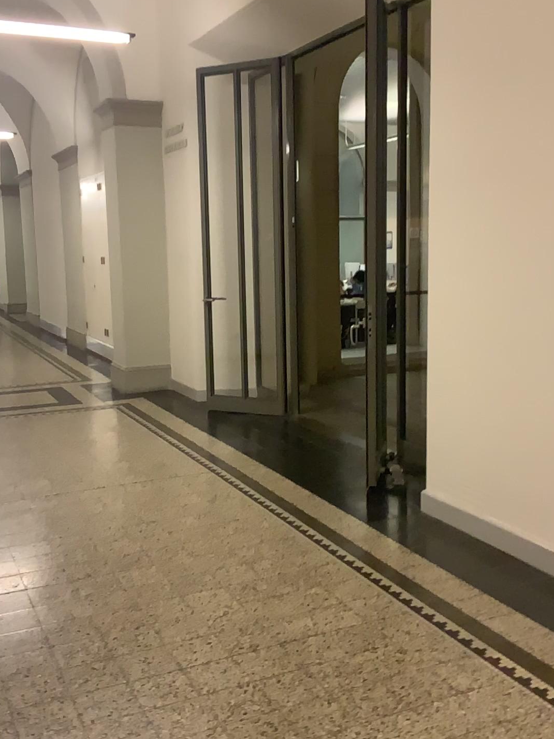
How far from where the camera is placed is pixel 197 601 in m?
3.58

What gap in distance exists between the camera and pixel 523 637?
126 inches

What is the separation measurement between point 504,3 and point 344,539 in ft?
9.01

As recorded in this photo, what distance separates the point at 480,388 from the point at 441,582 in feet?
3.41

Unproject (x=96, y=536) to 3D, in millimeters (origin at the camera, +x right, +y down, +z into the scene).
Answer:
(-951, 875, 4376)

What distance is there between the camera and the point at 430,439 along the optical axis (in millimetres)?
4642

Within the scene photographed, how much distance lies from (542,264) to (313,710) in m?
2.19

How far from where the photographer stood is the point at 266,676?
2.97m

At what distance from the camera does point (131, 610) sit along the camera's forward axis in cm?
350

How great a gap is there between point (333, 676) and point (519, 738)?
68 centimetres

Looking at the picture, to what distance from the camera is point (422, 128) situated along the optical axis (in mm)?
4531

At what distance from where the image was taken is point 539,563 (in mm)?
3880

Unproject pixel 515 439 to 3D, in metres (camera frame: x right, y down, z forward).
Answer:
(1.17, 0.34, 4.03)

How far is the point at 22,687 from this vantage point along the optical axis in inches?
115

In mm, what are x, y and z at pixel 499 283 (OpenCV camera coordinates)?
(1096, -422, 4030)

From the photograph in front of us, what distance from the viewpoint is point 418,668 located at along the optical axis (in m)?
3.00
